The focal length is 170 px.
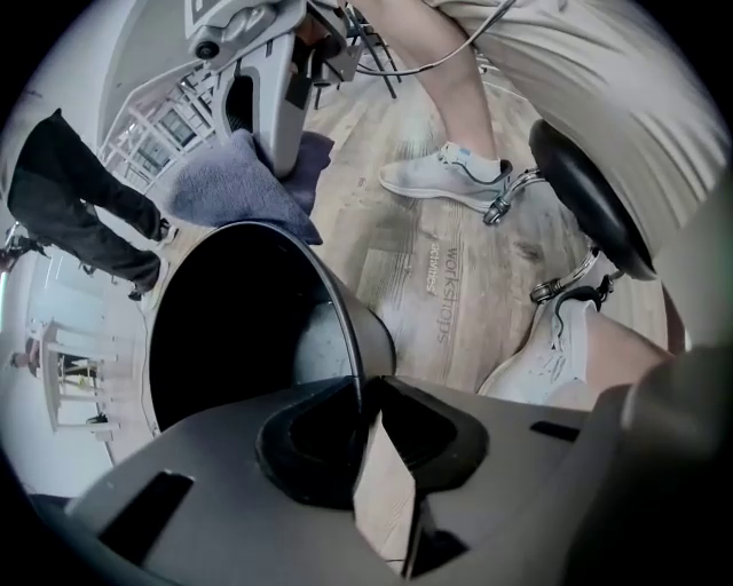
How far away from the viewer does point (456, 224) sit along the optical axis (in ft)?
1.133

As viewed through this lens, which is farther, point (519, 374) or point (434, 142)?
point (434, 142)

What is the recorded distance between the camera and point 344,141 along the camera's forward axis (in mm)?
509

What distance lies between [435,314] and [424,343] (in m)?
0.058

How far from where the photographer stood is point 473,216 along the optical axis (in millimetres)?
343

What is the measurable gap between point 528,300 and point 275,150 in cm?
44.0

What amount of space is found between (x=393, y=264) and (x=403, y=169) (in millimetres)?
237

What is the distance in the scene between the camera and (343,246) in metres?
0.379

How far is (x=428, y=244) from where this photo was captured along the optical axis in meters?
0.344

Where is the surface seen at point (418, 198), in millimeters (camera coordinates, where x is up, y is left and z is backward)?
(226, -120, -380)

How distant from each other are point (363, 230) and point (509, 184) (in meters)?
0.332

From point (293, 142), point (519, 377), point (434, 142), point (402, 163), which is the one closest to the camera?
point (293, 142)

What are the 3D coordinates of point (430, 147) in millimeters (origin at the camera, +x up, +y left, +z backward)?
(454, -191, -431)

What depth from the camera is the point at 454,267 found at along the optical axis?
0.322 m

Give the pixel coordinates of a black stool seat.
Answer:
(590, 193)

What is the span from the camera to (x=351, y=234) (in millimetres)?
384

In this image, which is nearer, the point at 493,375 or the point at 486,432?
the point at 486,432

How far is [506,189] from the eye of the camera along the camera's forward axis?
27.2cm
